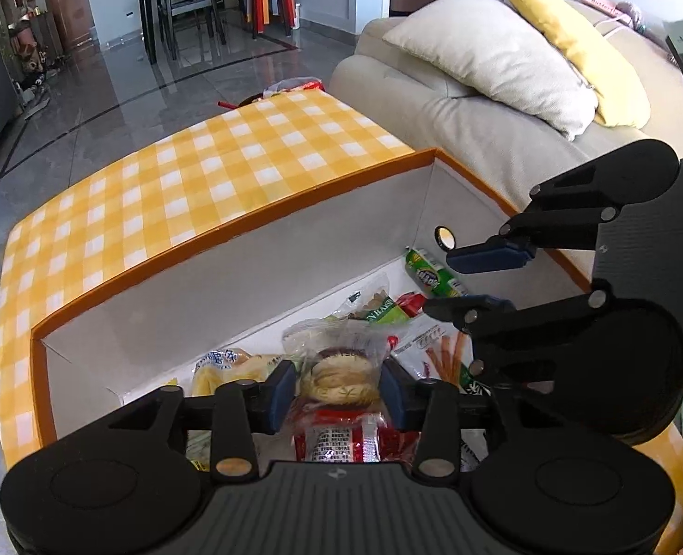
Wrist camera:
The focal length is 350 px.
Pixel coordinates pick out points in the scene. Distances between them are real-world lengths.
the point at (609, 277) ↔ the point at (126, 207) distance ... 17.6 in.
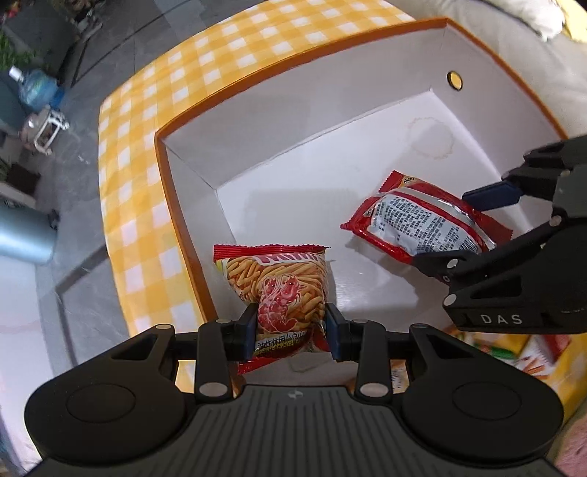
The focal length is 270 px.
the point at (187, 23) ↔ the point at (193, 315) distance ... 67.0 in.
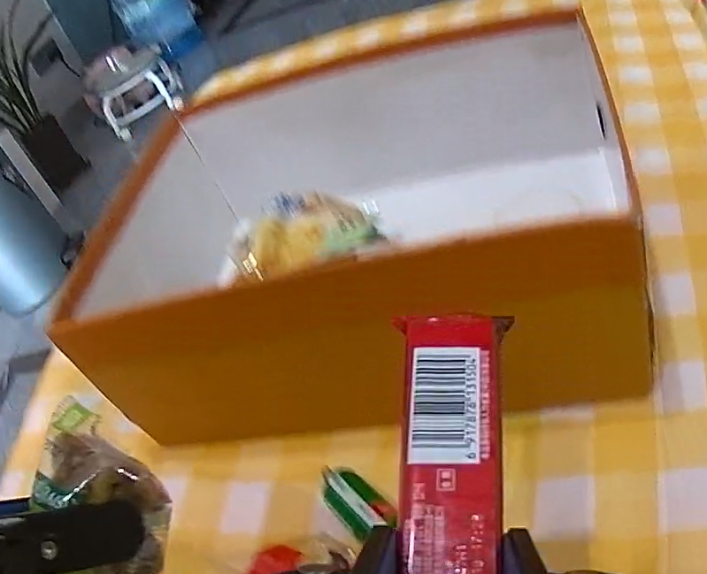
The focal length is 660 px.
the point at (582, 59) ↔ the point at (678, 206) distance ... 4.3 in.
